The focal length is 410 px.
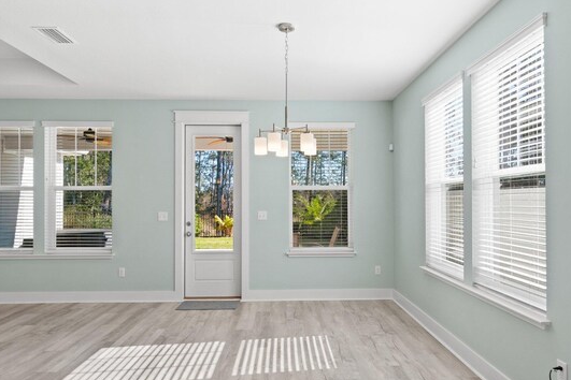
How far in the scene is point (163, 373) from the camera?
313 cm

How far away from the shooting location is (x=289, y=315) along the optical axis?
4691 millimetres

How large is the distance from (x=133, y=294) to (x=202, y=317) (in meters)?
1.26

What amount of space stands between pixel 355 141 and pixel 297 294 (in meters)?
2.18

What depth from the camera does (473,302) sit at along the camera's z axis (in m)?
3.12

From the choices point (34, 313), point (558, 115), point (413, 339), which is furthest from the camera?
point (34, 313)

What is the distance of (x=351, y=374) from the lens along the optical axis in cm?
306

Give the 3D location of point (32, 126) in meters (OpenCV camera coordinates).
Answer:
(-3.28, -0.83, 5.47)

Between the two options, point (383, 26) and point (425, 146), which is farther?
point (425, 146)

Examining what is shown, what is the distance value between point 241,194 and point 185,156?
0.91 metres

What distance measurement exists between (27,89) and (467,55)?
16.0 feet

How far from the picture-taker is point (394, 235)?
5.44m

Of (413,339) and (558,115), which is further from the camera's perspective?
(413,339)

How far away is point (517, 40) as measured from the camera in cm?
254

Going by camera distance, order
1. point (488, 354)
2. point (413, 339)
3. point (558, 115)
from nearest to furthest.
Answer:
point (558, 115) → point (488, 354) → point (413, 339)

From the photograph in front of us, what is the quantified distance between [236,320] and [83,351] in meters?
1.51

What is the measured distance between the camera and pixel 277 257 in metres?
5.42

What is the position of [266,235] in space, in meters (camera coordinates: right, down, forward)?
(-0.25, 0.60, 5.43)

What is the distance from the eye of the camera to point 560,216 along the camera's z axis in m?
2.14

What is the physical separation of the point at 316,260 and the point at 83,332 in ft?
9.14

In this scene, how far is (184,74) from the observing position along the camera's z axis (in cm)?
446

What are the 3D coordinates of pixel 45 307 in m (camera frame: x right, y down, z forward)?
(-2.94, 1.44, 5.13)

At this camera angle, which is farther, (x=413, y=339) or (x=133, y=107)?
(x=133, y=107)
